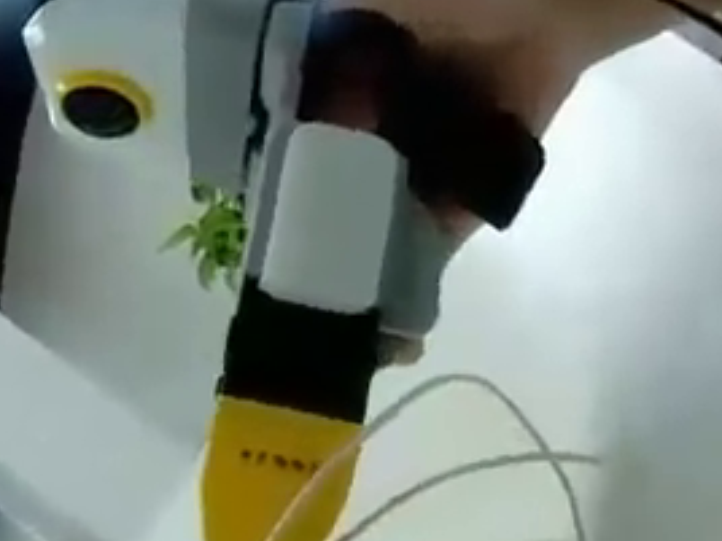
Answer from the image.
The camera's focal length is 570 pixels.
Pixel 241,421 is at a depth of 0.11 meters.
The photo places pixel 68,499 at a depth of 2.02 meters.
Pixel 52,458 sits 2.09 meters from the camera.
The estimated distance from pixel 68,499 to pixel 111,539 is 0.26 meters.
